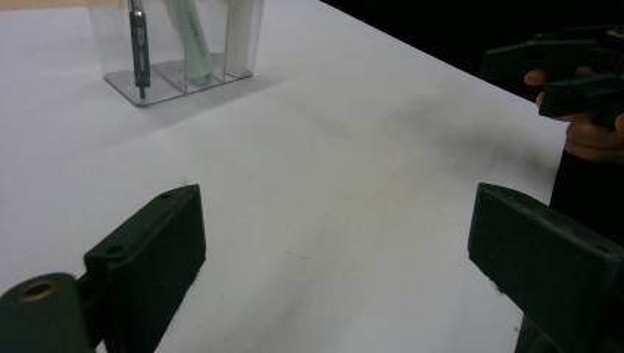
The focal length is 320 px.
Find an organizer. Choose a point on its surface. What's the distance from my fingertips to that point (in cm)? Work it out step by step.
Where the fingertips would meet: at (339, 197), depth ≈ 11.4 cm
Organizer: at (175, 44), depth ≈ 24.2 cm
Forward = object depth - fingertip depth = 24.2 - 11.4 = 12.8 cm
Right of the fingertips ≈ -11.3 cm
Down from the fingertips ≈ -10.8 cm
Total distance = √(forward² + right² + down²) = √(12.8² + (-11.3)² + (-10.8)²) = 20.2 cm
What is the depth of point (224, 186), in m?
0.216
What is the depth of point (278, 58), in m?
0.386
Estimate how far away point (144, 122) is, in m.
0.243
